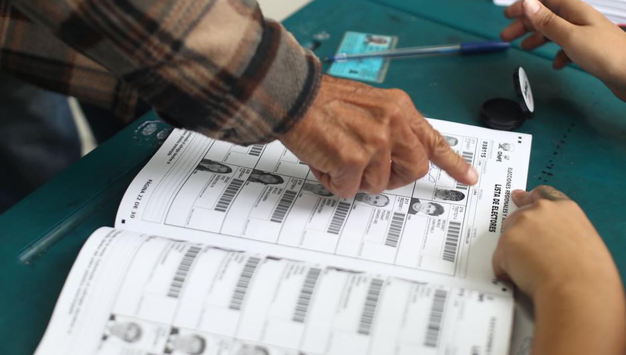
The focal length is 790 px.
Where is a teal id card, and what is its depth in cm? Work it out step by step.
Location: (363, 64)
Edges: (328, 74), (397, 39)
Size in pixels = √((397 − 328)² + (74 − 39)²) = 77 px
Actual size ≈ 5.8 cm
Depth = focal length × actual size ÷ size in pixels = 790 × 5.8 ÷ 77 = 59.5 cm
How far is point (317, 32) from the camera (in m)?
0.640
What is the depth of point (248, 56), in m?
0.423
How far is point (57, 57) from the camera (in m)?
0.503
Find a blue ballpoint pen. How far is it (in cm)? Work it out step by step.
Location: (429, 50)
Edges: (323, 59), (510, 44)
Size in pixels = √((510 − 323)² + (59 − 44)²) = 188 px
Actual size ≈ 14.3 cm
Depth = focal length × actual size ÷ size in pixels = 790 × 14.3 ÷ 188 = 60.1 cm
